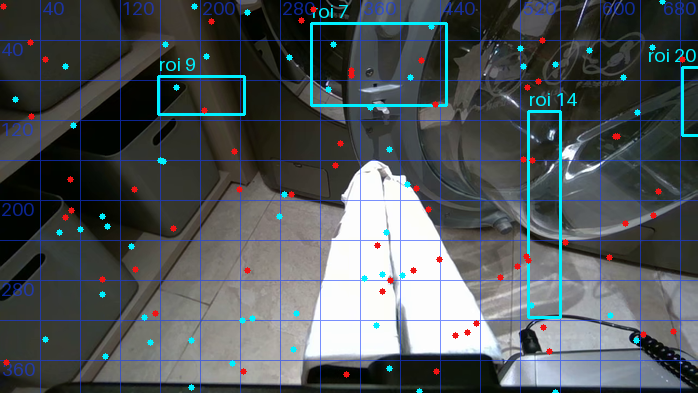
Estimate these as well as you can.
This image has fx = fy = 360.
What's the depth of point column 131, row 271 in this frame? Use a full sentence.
From the look of it, point column 131, row 271 is 35.2 inches from the camera.

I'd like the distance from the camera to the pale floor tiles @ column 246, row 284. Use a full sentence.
The pale floor tiles @ column 246, row 284 lie at roughly 35.9 inches from the camera.

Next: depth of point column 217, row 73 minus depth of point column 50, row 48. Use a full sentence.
The extra depth of point column 217, row 73 over point column 50, row 48 is 10.3 inches.

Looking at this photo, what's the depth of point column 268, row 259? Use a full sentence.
Point column 268, row 259 lies at roughly 37.6 inches from the camera.

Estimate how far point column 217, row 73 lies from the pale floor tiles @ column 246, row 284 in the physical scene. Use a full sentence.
As the crow flies, the pale floor tiles @ column 246, row 284 to point column 217, row 73 is 20.7 inches.

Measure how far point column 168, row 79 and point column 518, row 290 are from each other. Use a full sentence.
A string stretched from point column 168, row 79 to point column 518, row 290 would measure 39.3 inches.

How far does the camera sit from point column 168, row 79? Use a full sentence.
Seen from the camera, point column 168, row 79 lies at a depth of 34.3 inches.

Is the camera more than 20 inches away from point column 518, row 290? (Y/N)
Y.

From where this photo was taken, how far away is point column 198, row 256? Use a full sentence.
From the lens, point column 198, row 256 is about 38.2 inches away.

